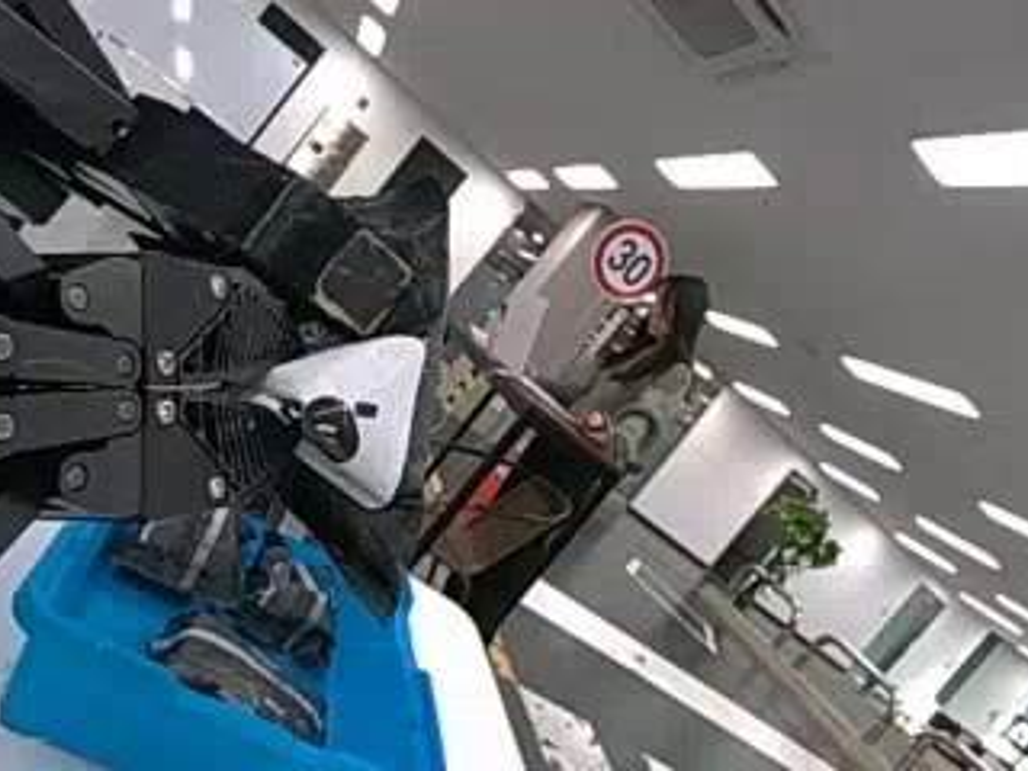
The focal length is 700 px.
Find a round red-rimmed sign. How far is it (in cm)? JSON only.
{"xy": [631, 258], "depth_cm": 378.9}
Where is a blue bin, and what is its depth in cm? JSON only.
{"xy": [97, 698], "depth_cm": 31.1}
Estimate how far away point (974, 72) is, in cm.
236.1
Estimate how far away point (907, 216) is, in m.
3.25
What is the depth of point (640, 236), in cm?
376.2
